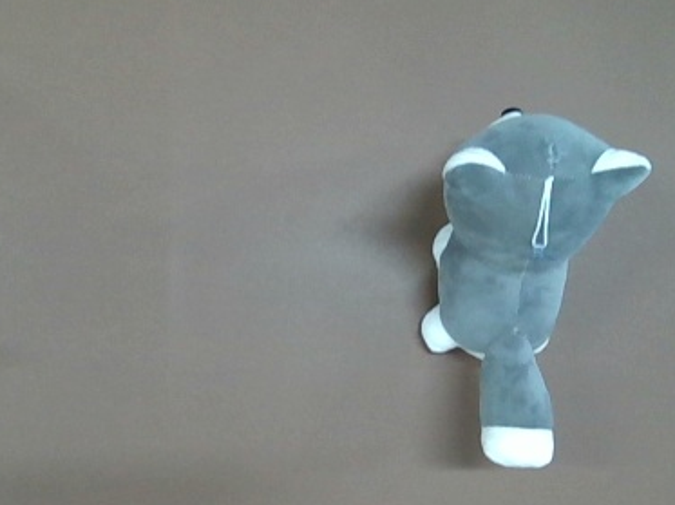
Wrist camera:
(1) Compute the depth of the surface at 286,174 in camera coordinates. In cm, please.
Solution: roughly 63.2 centimeters
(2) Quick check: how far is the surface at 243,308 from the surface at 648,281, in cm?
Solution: roughly 36.5 centimeters
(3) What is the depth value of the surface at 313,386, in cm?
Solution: roughly 61.2 centimeters
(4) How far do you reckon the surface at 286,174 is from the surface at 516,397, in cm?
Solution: roughly 27.6 centimeters
